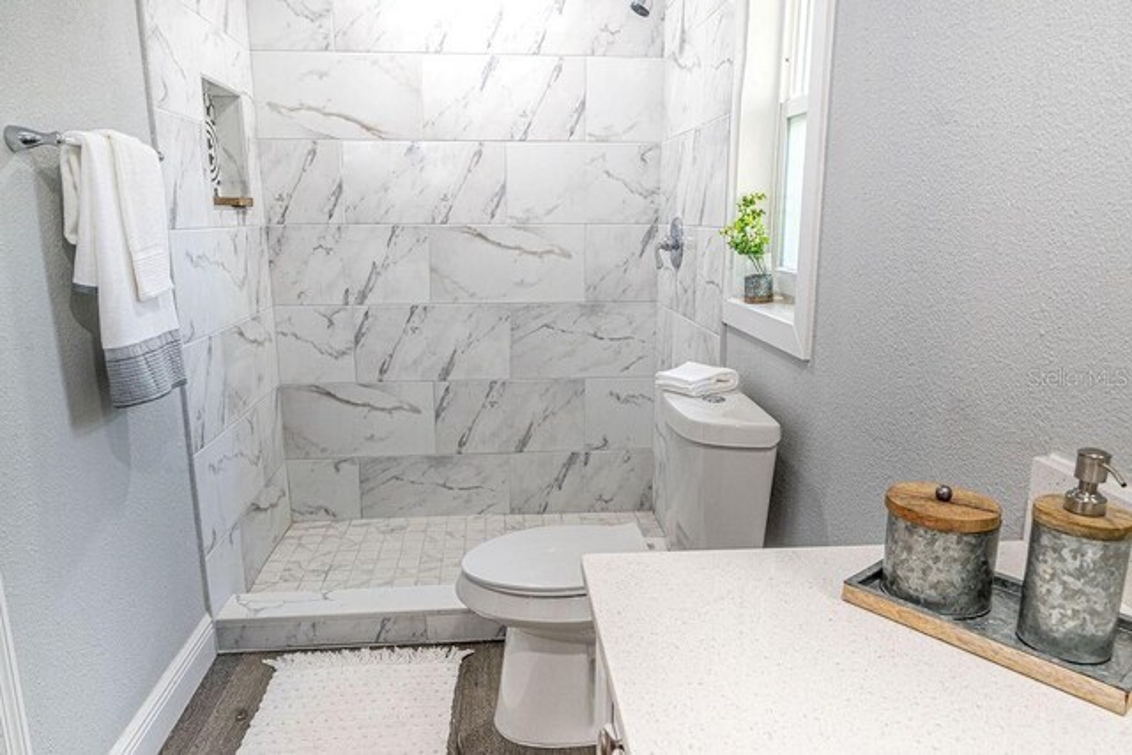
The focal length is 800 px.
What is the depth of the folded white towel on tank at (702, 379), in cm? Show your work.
Edge pixels: (656, 374), (739, 386)
Real size ≈ 20.7 cm
Size in pixels = √((739 - 656)² + (386 - 374)²) = 84 px
Distance from the camera = focal length · real size / size in pixels = 800 · 20.7 / 84 = 197.1 cm
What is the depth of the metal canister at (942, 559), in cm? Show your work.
Edge pixels: (941, 484), (941, 616)
Real size ≈ 14.4 cm
Size in pixels = 616 - 484 = 132 px
Distance from the camera = focal length · real size / size in pixels = 800 · 14.4 / 132 = 87.3 cm
